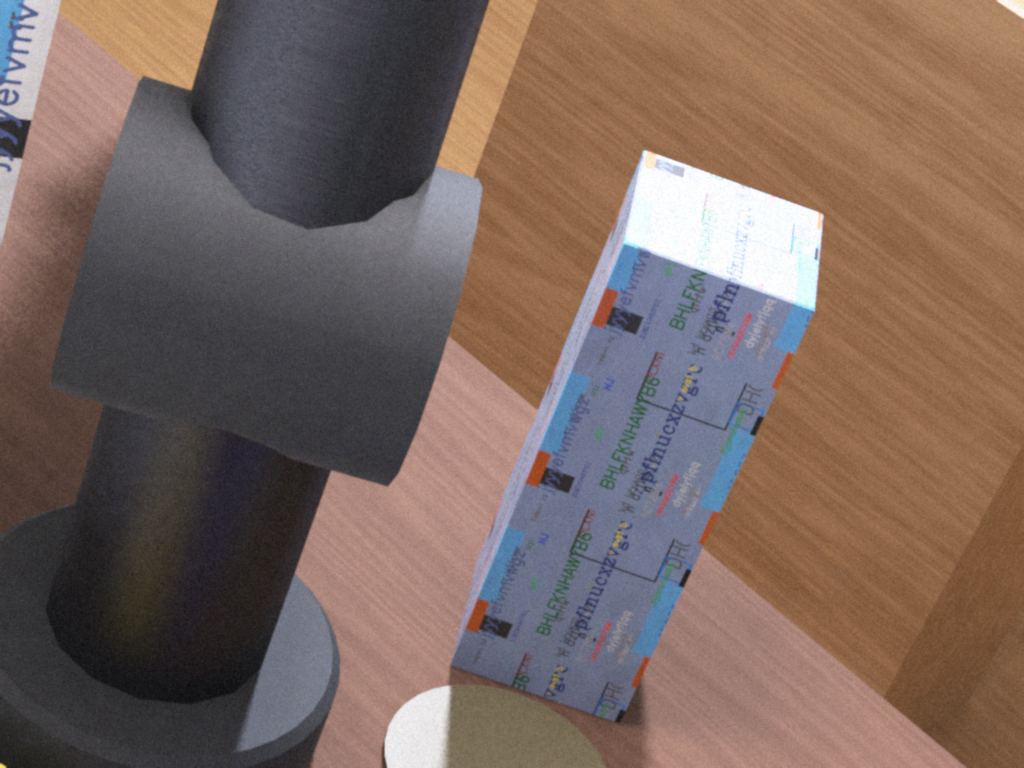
- Could you tell me how far apart the spot at pixel (561,739) and the box at (639,435) really are, in cm?
- 13.2 centimetres
- Tell me the distance between the spot at pixel (698,161) and the spot at pixel (779,89). (Unit: cm)
- 10.8 centimetres
- Determine whether the box at (639,435) is positioned at a distance of less than 60 centimetres from the camera. (Y/N)
- N
- Distance of the spot at pixel (547,634) from the lens, in cm?
- 100.7 centimetres
- Tell me the distance from the viewpoint to the spot at pixel (779,89). (Unit: cm)
- 211.6 centimetres
- What depth would a depth sensor at the camera report for the spot at pixel (205,237), in cm?
- 79.9 centimetres
- whats closer to the camera the spot at pixel (698,161) or the spot at pixel (36,698)
- the spot at pixel (36,698)
- depth of the spot at pixel (31,651)
(Unit: cm)
- 90.8 centimetres
